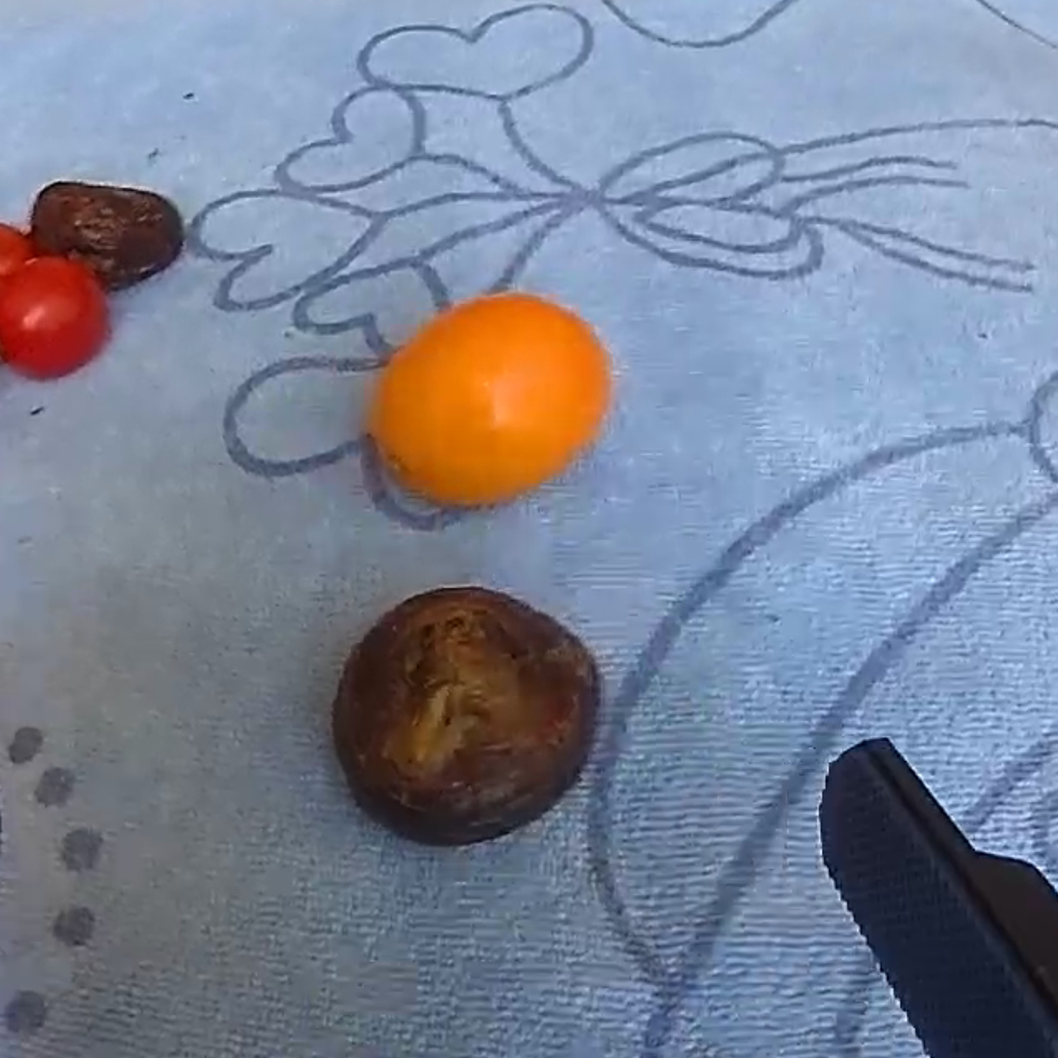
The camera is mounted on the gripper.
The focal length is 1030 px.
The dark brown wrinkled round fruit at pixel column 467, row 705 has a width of 3.9cm.
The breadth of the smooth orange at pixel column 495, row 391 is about 4.3cm.
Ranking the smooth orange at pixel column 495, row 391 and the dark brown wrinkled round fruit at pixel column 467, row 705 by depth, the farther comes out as the smooth orange.
